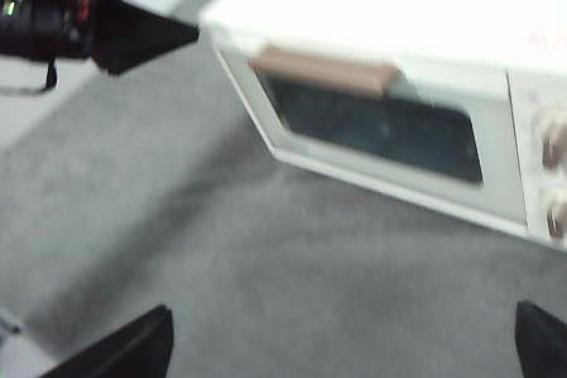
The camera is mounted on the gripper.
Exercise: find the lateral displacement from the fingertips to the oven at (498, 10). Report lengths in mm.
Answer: right by 105mm
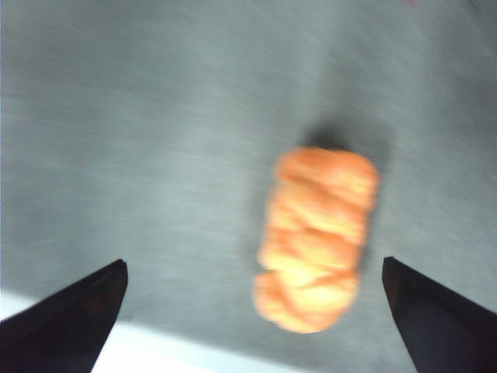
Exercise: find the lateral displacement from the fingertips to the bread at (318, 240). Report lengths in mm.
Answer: right by 36mm
